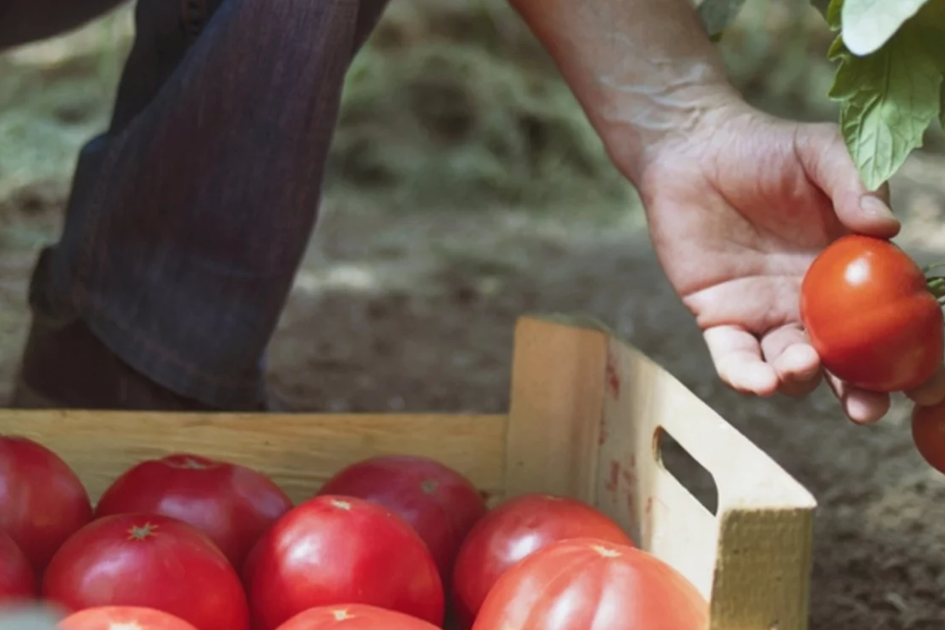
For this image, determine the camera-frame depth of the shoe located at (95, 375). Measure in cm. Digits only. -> 137.6
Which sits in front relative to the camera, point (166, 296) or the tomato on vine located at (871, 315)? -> tomato on vine located at (871, 315)
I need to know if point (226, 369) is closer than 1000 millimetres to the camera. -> no
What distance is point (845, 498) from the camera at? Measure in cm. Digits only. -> 139.9
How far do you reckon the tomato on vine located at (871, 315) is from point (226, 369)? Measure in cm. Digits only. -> 41.4
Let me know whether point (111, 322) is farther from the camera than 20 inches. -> yes
